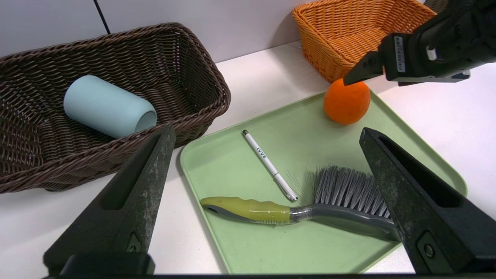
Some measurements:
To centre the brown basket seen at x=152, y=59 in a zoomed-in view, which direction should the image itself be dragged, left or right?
right
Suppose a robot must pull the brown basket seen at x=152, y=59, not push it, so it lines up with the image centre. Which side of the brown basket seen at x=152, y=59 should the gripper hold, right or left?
right
